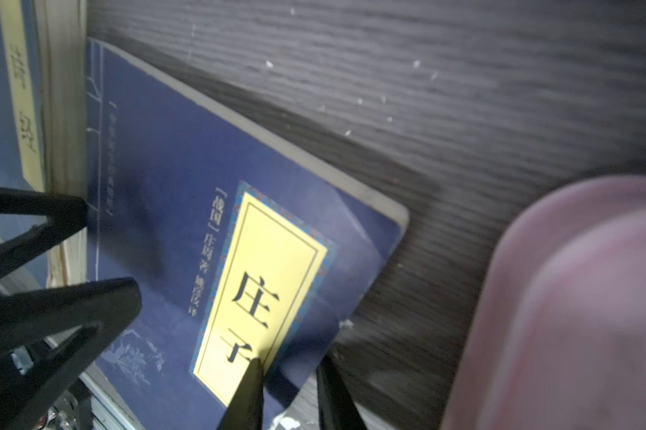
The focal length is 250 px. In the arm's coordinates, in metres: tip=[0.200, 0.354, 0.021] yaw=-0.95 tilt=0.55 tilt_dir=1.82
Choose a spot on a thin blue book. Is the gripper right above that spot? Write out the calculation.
Thin blue book: at (189, 217)
Where the gripper would land: (291, 369)
Offset right in the picture ≈ -0.041 m
Offset up in the picture ≈ 0.051 m
Picture right, in the arm's axes = (cos(yaw), sin(yaw)) = (cos(-0.95), sin(-0.95)) = (0.582, -0.813)
Picture up, in the arm's axes = (-sin(yaw), cos(yaw)) = (0.813, 0.582)
Move = offset right × picture right + offset up × picture up = -0.041 × (0.582, -0.813) + 0.051 × (0.813, 0.582) = (0.018, 0.063) m
Goal = tip + move = (0.200, 0.354) + (0.018, 0.063) = (0.218, 0.417) m
Length of the move = √(0.018² + 0.063²) = 0.066 m
Lined up (within 0.02 m)? 0.066 ≥ 0.02, so no
